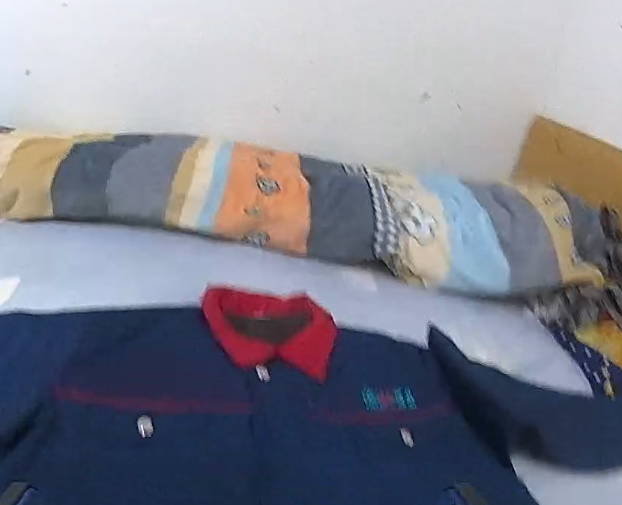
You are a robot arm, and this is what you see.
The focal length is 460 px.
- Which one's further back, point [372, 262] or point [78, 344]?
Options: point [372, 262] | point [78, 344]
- point [372, 262]
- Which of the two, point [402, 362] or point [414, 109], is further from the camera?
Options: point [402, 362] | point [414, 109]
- point [414, 109]
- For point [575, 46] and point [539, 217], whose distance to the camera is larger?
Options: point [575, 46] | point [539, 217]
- point [575, 46]
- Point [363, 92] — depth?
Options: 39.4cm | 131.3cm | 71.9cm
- 131.3cm
